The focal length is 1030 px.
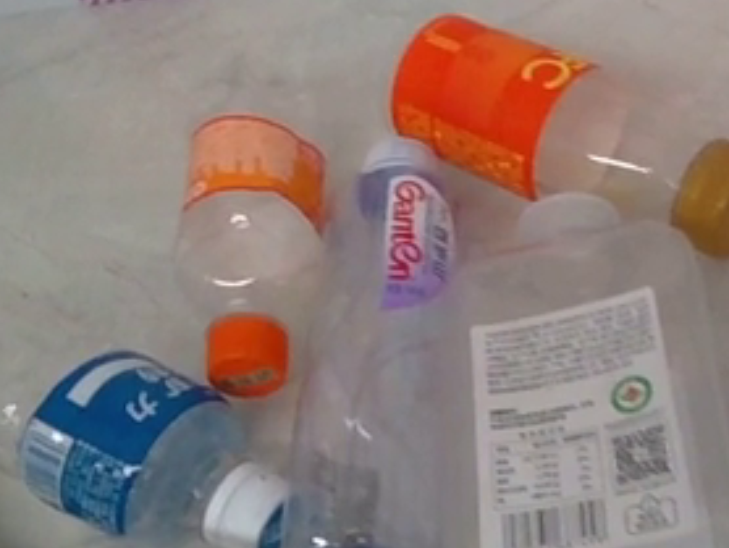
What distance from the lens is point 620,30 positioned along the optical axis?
470 millimetres

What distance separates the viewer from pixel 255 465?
0.368m

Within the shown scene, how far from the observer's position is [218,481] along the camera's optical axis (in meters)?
0.364

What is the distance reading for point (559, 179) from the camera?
376 mm

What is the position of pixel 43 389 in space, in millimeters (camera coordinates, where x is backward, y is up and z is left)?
(-376, -41, 112)

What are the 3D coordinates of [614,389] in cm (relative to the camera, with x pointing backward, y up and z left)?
(-29.5, -3.4, -7.4)

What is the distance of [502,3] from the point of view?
20.28 inches

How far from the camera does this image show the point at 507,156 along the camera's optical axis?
0.385m

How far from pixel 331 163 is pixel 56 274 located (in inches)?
5.77

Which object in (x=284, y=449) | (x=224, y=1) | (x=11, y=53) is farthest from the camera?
(x=11, y=53)

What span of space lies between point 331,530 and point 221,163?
6.69 inches

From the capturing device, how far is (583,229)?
345mm

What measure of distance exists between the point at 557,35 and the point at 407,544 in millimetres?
275

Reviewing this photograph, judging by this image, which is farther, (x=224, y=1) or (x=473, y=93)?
(x=224, y=1)

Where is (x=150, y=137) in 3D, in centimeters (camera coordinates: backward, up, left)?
(-56.2, 7.1, 11.1)

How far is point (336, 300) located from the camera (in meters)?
0.366

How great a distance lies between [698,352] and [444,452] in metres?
0.081

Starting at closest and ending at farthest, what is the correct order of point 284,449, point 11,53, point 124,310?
point 284,449, point 124,310, point 11,53

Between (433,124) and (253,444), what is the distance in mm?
142

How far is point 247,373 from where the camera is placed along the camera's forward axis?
0.388 meters

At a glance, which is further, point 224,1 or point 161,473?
point 224,1

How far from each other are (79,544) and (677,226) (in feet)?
0.840

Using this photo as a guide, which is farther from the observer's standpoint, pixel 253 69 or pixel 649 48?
pixel 253 69
